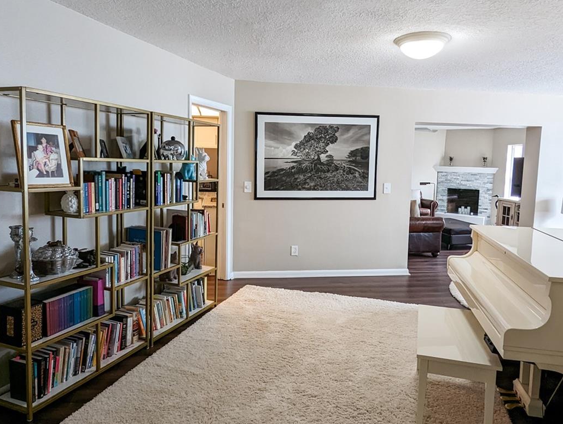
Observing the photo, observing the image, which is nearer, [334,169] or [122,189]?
[122,189]

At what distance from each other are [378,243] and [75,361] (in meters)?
3.74

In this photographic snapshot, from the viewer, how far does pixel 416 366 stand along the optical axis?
2.97 m

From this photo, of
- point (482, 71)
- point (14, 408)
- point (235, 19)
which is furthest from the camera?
point (482, 71)

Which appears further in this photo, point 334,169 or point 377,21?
point 334,169

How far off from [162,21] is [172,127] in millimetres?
1166

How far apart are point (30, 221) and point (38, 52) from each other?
100cm

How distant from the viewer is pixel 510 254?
239cm

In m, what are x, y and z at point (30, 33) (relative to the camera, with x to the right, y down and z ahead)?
(-1.45, -1.03, 2.42)

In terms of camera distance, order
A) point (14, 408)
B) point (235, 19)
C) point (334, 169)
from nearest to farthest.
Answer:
point (14, 408), point (235, 19), point (334, 169)

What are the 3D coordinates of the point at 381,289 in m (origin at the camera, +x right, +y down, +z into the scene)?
(1.12, 0.87, 4.78)

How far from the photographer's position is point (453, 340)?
230 centimetres

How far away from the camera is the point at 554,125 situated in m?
5.36

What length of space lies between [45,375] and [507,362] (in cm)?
316

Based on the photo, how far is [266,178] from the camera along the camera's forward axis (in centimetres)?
502

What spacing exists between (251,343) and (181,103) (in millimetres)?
2258

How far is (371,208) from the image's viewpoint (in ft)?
17.3

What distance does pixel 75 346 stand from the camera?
8.54 feet

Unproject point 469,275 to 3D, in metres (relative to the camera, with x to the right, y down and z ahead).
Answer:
(1.23, 0.41, 2.77)

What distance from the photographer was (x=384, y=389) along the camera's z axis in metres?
2.65

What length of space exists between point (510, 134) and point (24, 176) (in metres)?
9.51

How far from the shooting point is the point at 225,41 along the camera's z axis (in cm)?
329
